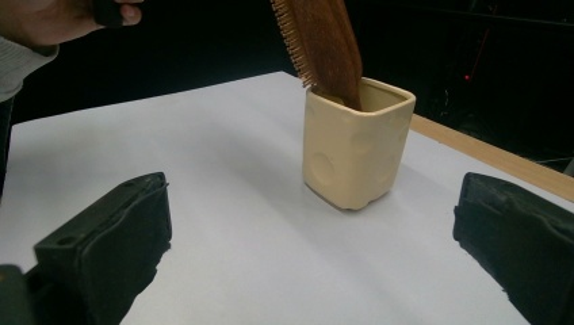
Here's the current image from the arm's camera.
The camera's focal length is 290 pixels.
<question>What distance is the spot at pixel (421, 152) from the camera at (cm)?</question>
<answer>39.5</answer>
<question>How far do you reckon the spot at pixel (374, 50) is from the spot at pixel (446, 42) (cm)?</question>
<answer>34.1</answer>
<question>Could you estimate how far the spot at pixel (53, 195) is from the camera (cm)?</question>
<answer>31.6</answer>
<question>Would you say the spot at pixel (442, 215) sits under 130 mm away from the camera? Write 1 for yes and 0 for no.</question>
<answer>0</answer>
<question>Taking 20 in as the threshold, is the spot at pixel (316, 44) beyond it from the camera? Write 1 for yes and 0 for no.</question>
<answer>0</answer>
